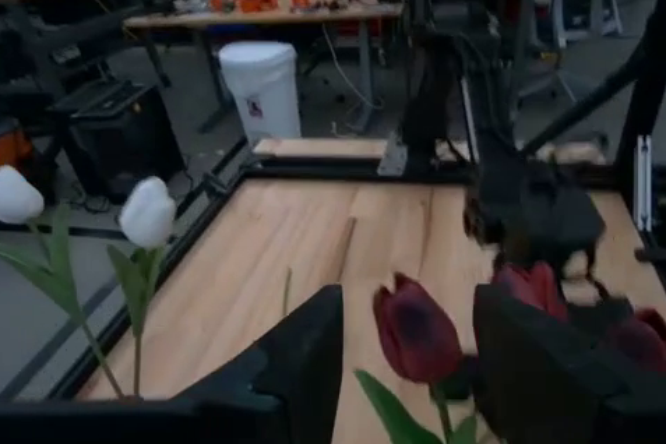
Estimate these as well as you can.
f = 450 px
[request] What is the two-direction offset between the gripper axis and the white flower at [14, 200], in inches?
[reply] left 11.5 inches / down 1.9 inches
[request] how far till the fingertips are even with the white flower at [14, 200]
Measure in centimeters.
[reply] 24.3 centimeters
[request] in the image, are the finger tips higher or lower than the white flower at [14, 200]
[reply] lower
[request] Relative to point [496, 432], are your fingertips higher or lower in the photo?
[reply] higher
